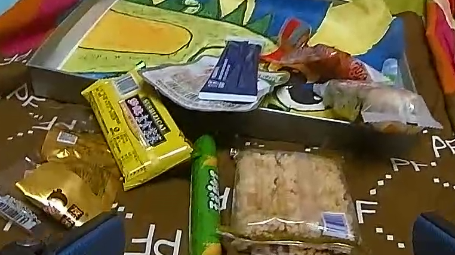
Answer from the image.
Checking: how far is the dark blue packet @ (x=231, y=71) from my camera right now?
The depth is 39.0 centimeters.
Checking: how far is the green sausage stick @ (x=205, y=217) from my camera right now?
The depth is 26.3 centimeters.
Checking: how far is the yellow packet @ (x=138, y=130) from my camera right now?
The depth is 31.1 centimeters.
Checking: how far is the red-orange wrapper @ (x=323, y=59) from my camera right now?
The depth is 42.9 centimeters.
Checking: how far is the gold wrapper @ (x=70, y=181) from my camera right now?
The depth is 25.0 centimeters.
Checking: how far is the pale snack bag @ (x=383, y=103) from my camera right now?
The depth is 29.8 centimeters.
